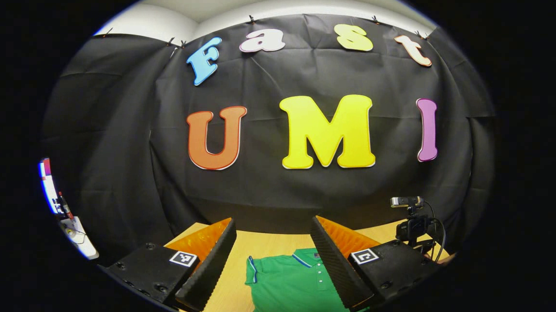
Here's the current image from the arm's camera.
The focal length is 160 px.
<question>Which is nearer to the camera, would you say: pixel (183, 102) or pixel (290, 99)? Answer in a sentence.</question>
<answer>The nearer one is pixel (290, 99).</answer>
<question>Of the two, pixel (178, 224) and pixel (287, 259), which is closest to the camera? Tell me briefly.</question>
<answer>Pixel (287, 259).</answer>
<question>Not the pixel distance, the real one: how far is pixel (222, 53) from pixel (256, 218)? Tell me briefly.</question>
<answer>Looks like 91.6cm.</answer>
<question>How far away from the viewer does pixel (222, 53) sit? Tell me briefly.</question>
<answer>Depth: 59.8cm.</answer>
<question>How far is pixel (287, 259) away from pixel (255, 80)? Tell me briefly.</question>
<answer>Close to 78.0cm.</answer>
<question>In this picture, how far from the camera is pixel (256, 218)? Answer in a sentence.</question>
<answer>Its depth is about 57.0cm.</answer>
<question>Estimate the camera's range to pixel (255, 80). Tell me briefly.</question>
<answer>57.7cm or so.</answer>
